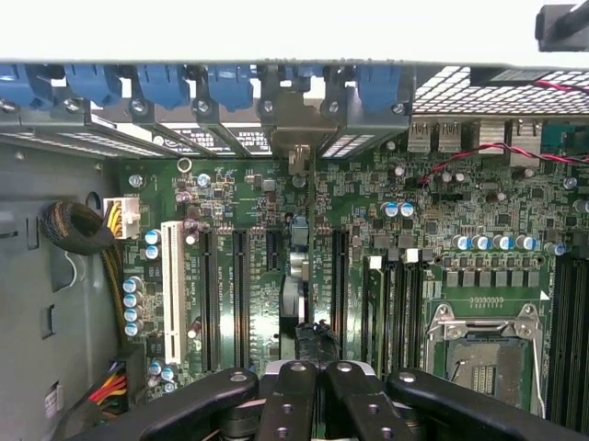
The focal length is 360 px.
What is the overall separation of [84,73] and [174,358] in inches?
6.77

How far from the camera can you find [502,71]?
84 mm

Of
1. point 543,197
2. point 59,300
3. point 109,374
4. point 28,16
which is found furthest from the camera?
point 543,197

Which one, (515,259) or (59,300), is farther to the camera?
(515,259)

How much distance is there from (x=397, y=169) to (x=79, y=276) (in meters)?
0.182

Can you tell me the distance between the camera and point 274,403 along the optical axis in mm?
86

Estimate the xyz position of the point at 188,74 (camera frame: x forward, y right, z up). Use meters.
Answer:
(0.107, -0.031, 0.044)

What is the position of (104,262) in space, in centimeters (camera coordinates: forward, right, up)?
(21.5, -11.3, -2.2)

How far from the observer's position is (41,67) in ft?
0.337

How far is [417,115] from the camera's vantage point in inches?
7.33

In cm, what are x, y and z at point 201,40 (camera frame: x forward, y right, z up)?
(7.1, -1.8, 3.7)

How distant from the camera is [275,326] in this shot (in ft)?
0.753

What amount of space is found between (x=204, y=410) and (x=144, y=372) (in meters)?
0.158

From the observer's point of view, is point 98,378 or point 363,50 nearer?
point 363,50

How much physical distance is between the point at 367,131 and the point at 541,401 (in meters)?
0.230

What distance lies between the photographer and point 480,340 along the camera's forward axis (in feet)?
0.759

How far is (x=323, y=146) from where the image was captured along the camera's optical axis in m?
0.166

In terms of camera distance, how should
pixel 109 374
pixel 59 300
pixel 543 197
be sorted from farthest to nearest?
pixel 543 197, pixel 109 374, pixel 59 300

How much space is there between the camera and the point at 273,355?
0.758 feet

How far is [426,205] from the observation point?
225 mm

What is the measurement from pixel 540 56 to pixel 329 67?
5.5 centimetres

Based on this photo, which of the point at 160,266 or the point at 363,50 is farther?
the point at 160,266

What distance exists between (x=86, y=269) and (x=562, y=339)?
0.967 ft
